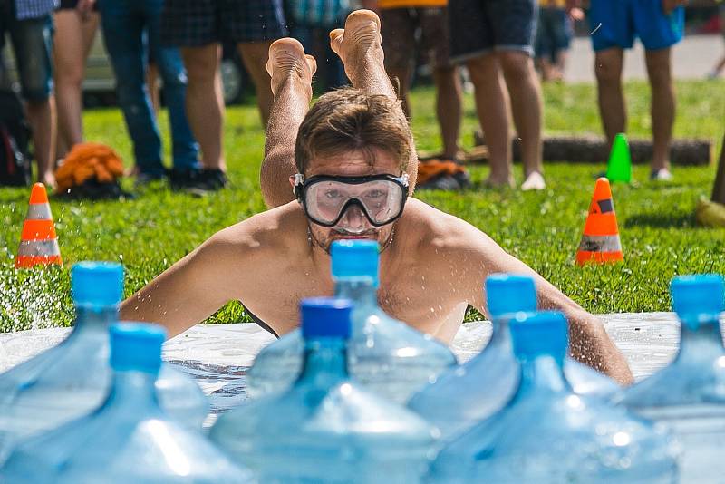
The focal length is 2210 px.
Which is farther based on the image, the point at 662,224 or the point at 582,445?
the point at 662,224

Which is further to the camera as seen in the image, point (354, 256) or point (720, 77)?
point (720, 77)

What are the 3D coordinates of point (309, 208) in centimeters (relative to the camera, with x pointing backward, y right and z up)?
(-524, -13, 8)

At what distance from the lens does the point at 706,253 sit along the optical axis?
1028cm

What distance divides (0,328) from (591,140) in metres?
12.2

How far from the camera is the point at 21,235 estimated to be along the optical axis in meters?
11.6

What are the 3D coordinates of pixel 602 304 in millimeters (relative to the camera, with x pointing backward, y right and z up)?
(-8873, 964, -250)

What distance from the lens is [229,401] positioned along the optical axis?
6598 mm

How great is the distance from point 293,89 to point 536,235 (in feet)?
9.41

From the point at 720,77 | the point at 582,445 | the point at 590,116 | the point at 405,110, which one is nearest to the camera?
the point at 582,445

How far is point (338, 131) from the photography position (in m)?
5.27

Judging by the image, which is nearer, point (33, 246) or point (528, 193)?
point (33, 246)

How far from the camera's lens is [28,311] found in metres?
8.78

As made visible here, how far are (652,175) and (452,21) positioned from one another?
282 cm

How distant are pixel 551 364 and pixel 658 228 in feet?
29.9

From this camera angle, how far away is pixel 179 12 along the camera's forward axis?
1351 cm

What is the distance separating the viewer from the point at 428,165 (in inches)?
594

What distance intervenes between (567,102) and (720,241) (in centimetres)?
1757

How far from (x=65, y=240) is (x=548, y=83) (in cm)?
2164

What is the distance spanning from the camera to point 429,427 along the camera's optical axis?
3055 millimetres

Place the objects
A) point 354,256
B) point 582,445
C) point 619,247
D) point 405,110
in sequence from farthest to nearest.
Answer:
point 405,110 > point 619,247 > point 354,256 > point 582,445

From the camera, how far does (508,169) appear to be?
582 inches

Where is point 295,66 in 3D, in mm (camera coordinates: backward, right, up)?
(-9338, -282, 742)
